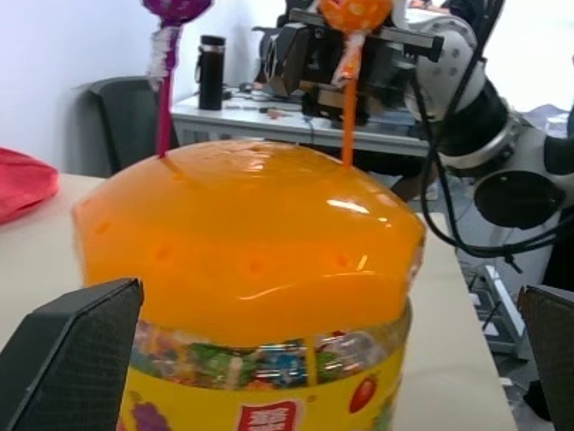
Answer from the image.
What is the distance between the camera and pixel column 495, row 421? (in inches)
It's about 13.9 in away.
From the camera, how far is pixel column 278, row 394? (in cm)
I'd say 16.0 cm.
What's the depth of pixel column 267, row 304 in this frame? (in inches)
Roughly 6.2 in from the viewpoint.
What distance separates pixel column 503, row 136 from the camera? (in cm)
41.5 cm, roughly.
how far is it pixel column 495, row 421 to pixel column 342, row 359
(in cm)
Straight line: 23.9 cm.
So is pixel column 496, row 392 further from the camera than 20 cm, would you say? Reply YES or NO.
YES
